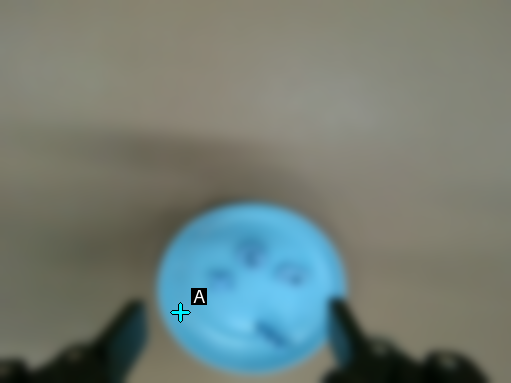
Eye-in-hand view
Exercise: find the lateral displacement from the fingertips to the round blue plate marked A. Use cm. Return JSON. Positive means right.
{"right_cm": -7.3}
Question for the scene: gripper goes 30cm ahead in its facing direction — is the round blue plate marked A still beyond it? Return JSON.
{"value": false}
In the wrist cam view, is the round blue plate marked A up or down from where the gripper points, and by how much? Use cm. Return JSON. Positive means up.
{"up_cm": -9.2}
